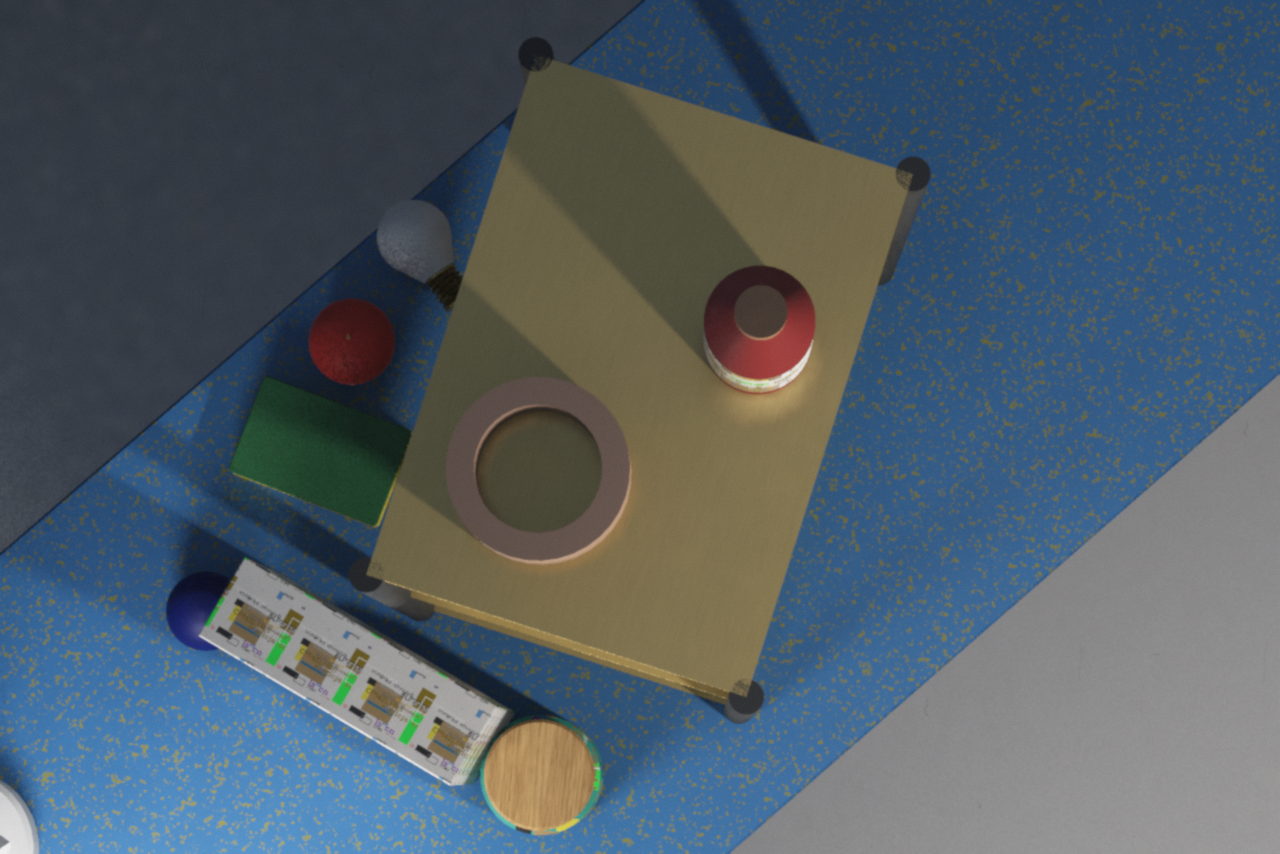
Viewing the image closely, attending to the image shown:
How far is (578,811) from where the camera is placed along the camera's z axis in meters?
3.07

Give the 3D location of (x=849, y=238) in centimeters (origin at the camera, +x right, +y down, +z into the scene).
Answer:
(12.6, -11.4, 271.5)

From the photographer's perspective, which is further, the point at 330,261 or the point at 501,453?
the point at 330,261

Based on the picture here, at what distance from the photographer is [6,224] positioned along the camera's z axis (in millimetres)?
4048

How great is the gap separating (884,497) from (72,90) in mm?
1130

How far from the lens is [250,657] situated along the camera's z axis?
2943mm

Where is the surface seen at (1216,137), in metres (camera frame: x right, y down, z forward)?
(0.416, -0.209, 3.248)

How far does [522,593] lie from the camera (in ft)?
8.86

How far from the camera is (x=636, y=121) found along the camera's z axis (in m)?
2.72

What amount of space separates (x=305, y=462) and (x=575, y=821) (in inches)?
13.22

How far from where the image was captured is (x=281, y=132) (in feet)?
13.29

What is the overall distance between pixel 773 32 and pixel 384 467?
0.42 meters

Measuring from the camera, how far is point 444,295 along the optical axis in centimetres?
320.9

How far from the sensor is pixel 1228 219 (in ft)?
10.64

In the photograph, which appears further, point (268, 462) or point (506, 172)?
point (268, 462)

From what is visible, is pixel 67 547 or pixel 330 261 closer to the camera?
pixel 67 547

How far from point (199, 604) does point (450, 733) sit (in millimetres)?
312
